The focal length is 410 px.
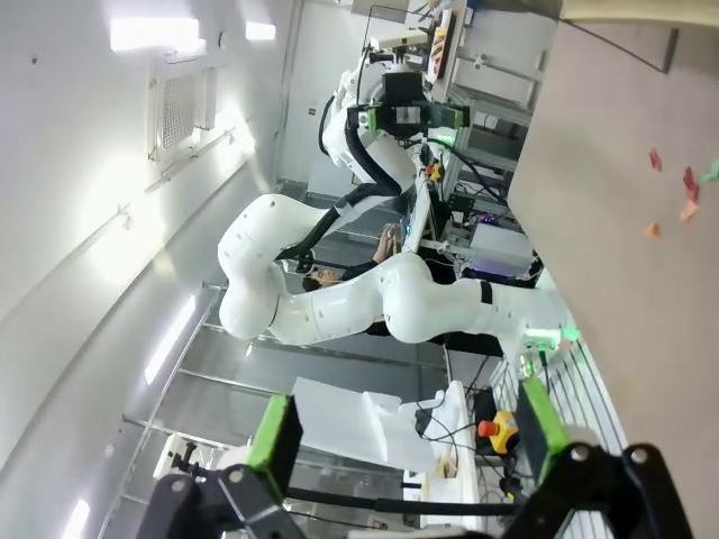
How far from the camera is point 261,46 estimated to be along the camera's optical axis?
410.0cm

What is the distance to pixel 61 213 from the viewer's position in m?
1.734

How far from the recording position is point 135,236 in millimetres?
2572

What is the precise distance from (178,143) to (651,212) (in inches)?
121.93

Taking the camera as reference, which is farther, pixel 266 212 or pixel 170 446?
pixel 266 212

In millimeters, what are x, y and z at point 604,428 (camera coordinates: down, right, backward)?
(244, 418, -549)

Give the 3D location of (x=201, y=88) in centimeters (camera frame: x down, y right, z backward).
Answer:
(-156.1, -121.1, -293.0)

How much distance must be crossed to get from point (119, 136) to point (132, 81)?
0.354 meters

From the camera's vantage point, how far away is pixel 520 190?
31.25 inches

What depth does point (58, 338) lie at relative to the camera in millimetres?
1884

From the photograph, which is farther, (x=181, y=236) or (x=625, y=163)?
(x=181, y=236)

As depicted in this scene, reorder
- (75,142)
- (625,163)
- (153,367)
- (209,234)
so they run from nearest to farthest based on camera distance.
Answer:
(625,163), (75,142), (153,367), (209,234)

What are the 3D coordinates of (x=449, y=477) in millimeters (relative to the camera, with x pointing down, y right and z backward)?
(489, 246, -908)

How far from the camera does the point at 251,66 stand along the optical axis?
397.4cm

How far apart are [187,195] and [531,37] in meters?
3.064

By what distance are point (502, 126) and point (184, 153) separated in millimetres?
2384

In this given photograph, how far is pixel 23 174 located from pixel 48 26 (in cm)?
70.2

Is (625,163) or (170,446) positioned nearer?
(625,163)

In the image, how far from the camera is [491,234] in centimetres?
211.6

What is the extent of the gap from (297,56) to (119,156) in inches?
154.10

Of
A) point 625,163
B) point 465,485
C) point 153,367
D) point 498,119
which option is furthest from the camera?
point 153,367

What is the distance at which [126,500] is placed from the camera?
2.315 m

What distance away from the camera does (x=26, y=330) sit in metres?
1.603
